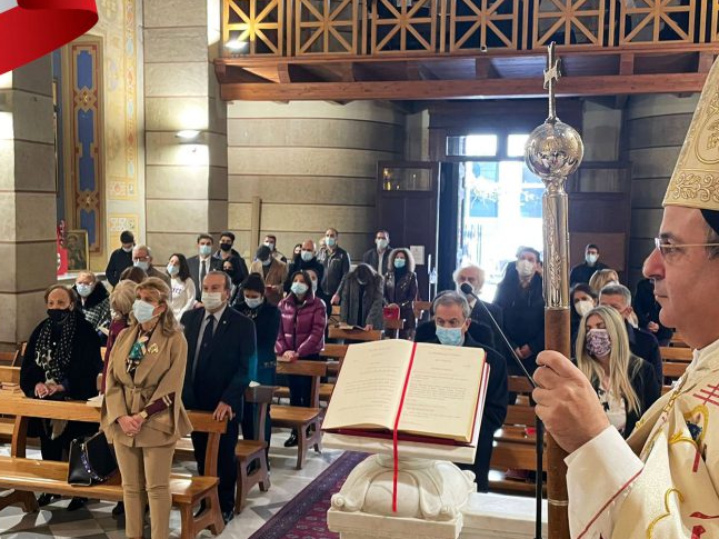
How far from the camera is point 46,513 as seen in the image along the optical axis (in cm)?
601

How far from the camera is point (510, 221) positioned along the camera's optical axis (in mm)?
17430

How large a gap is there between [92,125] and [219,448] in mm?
7534

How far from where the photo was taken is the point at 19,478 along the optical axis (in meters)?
5.41

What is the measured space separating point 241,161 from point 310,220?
185cm

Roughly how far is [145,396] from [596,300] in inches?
138

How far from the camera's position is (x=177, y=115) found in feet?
41.6

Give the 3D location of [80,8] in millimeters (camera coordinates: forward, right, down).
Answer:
(1249, -396, -371)

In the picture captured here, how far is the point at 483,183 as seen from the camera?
1746 centimetres

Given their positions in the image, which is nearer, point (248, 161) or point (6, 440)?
point (6, 440)

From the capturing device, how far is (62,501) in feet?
20.6

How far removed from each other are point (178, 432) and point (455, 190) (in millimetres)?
12640

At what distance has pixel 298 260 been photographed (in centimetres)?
1160

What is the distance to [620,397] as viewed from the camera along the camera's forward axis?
4.48 meters

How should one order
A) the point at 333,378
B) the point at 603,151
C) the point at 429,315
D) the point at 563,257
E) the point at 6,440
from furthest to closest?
the point at 603,151, the point at 429,315, the point at 333,378, the point at 6,440, the point at 563,257

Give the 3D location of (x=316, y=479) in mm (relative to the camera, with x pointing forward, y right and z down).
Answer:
(6824, -346, 1679)

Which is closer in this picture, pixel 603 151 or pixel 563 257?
pixel 563 257

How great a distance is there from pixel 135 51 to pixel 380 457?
11245mm

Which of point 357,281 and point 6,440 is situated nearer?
point 6,440

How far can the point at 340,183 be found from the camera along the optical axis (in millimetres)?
16698

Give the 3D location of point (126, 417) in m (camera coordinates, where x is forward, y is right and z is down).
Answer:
(4.81, -1.30, 0.83)

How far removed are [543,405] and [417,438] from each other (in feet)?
3.16

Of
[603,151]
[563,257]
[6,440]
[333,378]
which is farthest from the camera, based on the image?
[603,151]
